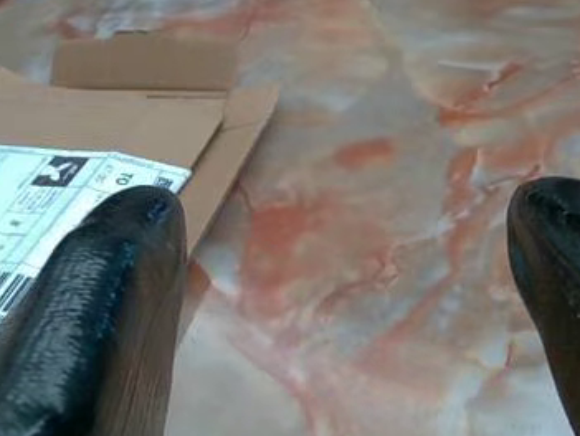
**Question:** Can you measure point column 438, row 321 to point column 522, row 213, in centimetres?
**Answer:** They're about 10 cm apart.

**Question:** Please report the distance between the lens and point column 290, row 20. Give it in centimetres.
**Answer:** Depth: 40 cm.

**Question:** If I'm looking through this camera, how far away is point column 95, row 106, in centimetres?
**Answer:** About 31 cm.

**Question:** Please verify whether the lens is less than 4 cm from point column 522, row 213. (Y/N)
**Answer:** N.

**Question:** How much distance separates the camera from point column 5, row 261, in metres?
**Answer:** It's about 0.22 m away.

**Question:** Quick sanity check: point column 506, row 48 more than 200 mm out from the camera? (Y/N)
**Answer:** Y.

